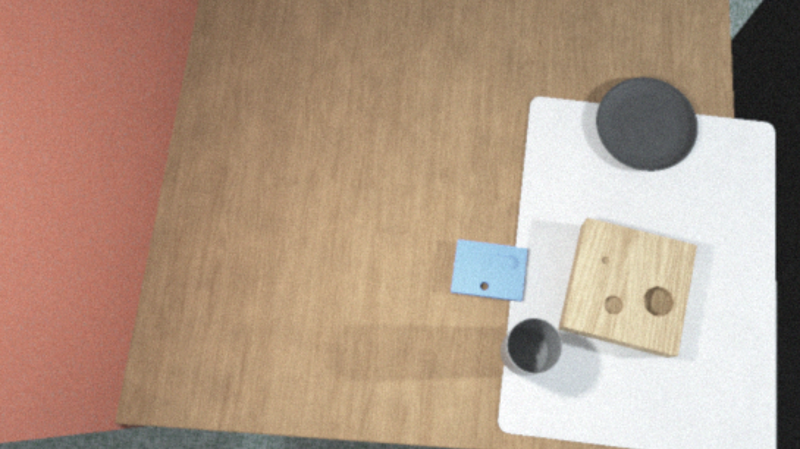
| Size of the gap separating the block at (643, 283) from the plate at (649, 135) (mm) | 120 mm |
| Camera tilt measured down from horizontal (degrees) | 73° |
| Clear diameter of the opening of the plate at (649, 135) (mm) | 174 mm |
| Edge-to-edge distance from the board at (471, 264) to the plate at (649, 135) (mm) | 228 mm |
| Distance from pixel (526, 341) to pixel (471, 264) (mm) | 155 mm |
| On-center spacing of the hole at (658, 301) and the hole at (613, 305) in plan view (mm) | 73 mm |
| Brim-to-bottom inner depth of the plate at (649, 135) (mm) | 10 mm |
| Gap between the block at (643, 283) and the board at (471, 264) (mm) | 70 mm |
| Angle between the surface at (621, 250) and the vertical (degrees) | 90° |
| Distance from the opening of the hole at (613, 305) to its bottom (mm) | 12 mm |
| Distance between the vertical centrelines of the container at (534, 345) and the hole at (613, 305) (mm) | 156 mm |
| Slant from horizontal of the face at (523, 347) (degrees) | 0° |
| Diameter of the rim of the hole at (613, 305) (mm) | 30 mm |
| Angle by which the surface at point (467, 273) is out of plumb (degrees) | 90° |
